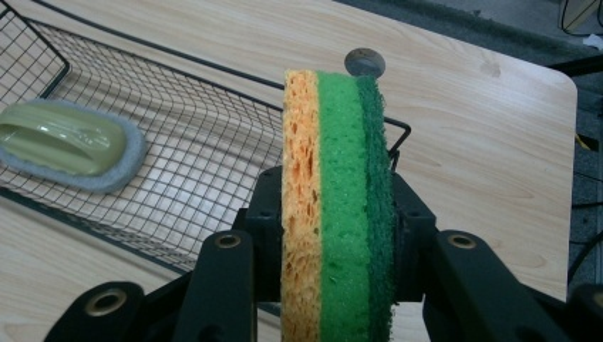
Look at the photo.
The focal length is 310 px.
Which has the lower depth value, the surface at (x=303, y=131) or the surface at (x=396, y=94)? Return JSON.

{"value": "surface at (x=303, y=131)"}

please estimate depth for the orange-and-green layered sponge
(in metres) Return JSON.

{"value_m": 0.072}

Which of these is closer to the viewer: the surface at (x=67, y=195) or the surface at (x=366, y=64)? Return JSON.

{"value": "surface at (x=67, y=195)"}

